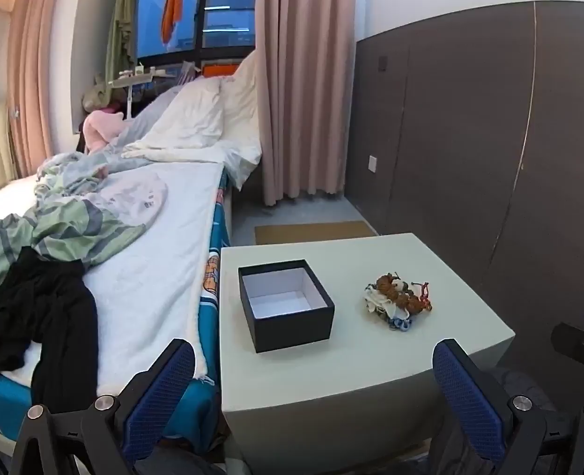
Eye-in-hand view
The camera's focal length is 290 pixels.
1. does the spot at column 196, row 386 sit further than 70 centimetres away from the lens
Nope
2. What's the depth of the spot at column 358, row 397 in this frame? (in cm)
30.1 centimetres
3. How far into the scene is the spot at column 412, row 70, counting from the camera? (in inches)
43.9 inches
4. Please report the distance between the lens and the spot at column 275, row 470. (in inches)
15.4 inches
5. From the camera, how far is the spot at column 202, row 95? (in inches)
66.6 inches
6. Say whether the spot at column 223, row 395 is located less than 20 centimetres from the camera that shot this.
Nope
